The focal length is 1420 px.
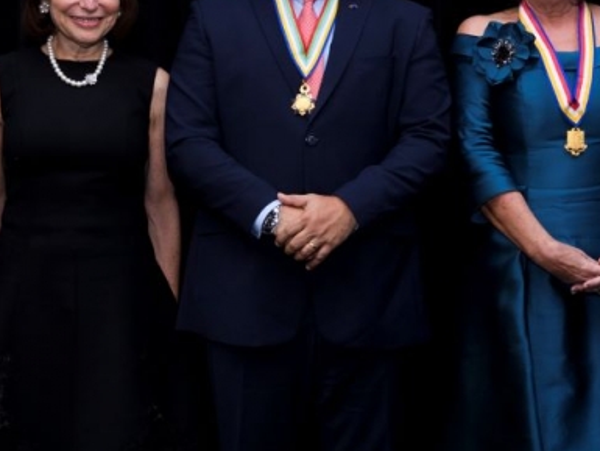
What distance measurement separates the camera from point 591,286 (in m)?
2.91

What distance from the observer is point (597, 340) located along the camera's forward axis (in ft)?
9.84

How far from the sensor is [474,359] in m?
3.12

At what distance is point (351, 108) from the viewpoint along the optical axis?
2975 mm

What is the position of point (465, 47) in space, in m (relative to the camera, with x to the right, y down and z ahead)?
(0.37, -0.39, 3.13)

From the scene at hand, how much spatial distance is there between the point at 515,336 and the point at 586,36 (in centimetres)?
67

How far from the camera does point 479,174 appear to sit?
9.86 ft

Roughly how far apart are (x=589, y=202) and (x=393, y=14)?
1.91ft

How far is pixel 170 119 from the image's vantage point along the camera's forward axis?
301 cm

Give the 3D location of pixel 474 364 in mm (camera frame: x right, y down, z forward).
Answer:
(385, 306, 3121)

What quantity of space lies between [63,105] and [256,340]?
668mm

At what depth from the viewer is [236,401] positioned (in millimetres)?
2977

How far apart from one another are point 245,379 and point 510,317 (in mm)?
585

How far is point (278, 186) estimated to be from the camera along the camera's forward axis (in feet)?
9.72

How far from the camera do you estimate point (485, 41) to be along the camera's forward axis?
10.1 feet

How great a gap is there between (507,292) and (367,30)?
2.10 ft

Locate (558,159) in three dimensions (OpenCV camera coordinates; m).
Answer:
(0.55, -0.14, 2.99)

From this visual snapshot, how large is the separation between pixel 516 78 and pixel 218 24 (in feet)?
2.13
